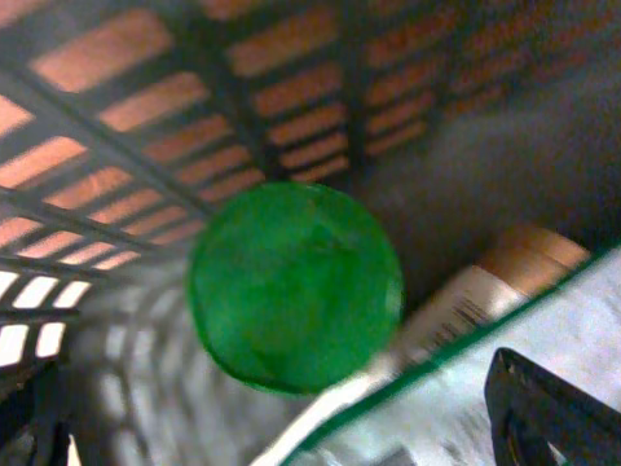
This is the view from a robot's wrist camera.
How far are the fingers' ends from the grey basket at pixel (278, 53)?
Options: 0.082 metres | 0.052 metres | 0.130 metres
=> 0.082 metres
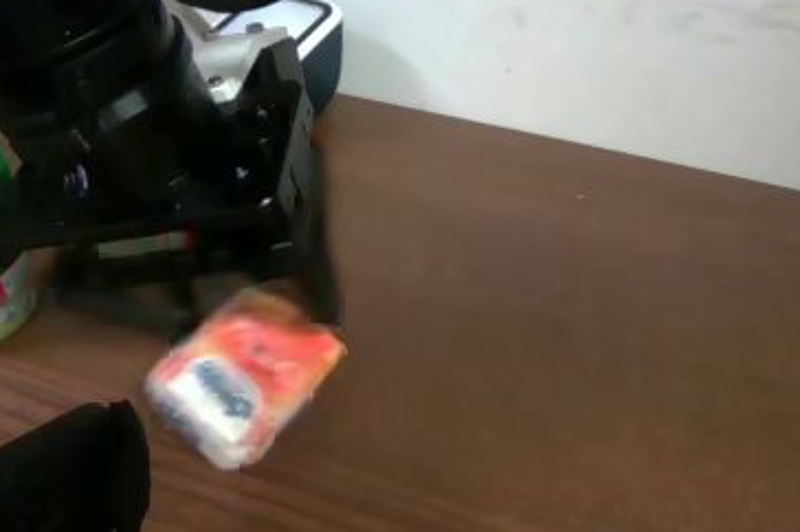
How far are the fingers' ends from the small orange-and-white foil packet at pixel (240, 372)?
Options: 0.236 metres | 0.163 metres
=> 0.236 metres
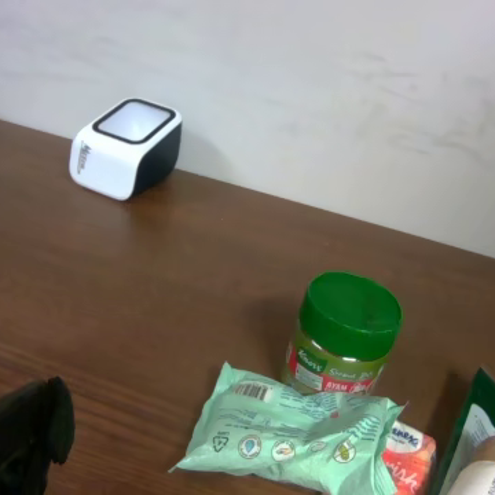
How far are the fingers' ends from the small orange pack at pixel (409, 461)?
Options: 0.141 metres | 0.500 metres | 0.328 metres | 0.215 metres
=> 0.215 metres
